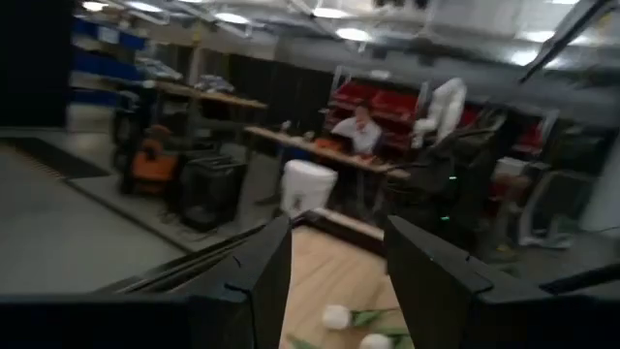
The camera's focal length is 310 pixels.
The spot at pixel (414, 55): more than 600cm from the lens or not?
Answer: no
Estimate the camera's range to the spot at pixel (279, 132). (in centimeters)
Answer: around 334cm
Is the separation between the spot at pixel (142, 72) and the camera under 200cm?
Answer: no
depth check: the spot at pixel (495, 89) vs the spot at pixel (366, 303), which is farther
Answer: the spot at pixel (495, 89)
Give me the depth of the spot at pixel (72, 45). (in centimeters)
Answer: around 380cm
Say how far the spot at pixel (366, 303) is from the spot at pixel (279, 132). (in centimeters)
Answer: around 290cm
